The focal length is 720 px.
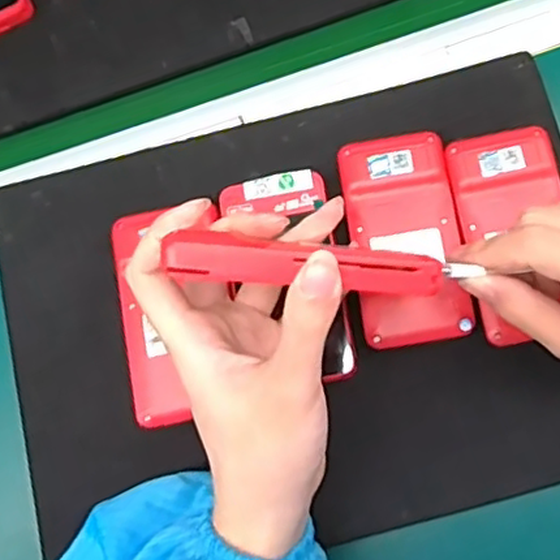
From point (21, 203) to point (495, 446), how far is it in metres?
0.31

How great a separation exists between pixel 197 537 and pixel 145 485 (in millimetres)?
58

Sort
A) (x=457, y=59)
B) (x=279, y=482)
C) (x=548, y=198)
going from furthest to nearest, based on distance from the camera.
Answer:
(x=457, y=59) → (x=548, y=198) → (x=279, y=482)

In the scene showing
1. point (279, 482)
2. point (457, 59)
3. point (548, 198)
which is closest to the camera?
point (279, 482)

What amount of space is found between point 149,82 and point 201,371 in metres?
0.23

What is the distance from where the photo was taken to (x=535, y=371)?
0.40m

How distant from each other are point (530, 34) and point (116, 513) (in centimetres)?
36.8

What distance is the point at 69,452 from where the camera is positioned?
0.43 metres

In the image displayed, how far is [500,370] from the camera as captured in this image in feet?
1.30

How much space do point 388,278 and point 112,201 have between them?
0.676ft

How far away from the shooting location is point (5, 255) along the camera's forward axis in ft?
1.50

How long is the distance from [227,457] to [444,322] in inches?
5.71

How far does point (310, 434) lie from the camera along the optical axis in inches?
12.40

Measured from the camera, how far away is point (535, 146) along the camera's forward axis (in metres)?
0.40

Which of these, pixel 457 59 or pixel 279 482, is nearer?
pixel 279 482

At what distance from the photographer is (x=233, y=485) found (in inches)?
13.02

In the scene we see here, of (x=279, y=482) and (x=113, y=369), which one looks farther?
(x=113, y=369)

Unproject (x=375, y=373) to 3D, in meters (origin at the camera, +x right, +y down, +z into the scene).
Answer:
(0.055, 0.051, 0.408)

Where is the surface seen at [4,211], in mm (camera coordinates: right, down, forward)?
(-165, -44, 462)

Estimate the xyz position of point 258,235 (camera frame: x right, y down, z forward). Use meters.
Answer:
(-0.009, -0.023, 0.354)

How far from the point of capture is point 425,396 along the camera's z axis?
1.323 ft

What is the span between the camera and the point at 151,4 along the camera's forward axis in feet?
1.57
